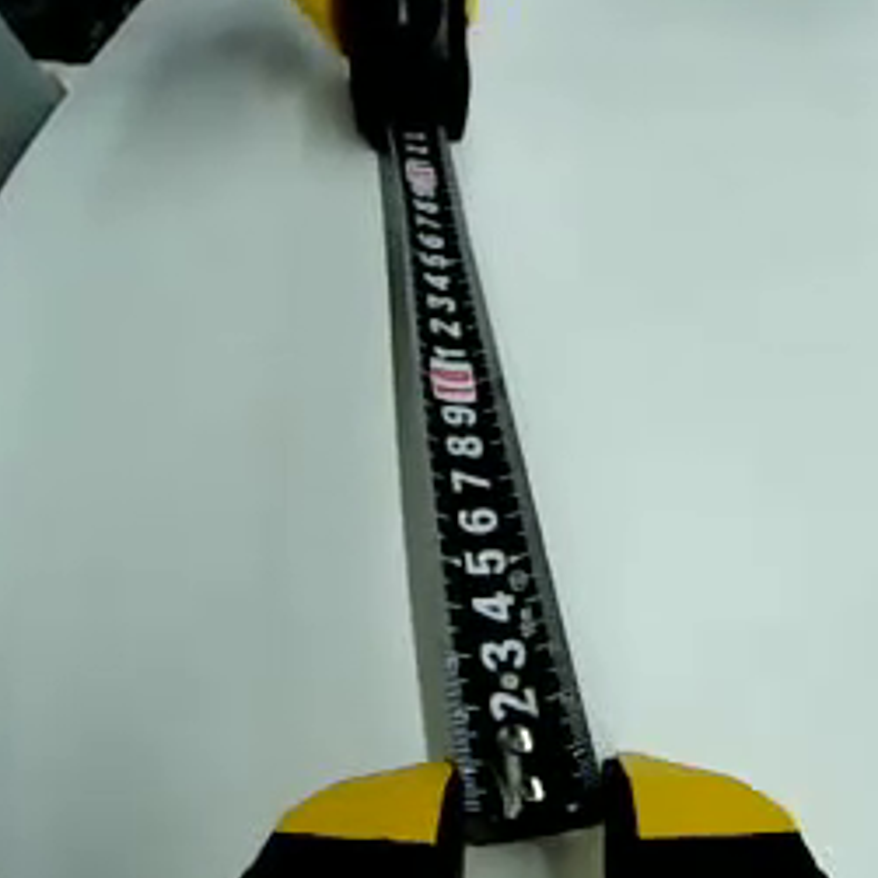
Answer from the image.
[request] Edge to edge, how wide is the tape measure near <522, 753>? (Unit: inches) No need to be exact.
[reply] 1 in
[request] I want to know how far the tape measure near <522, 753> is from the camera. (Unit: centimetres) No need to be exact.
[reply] 11 cm
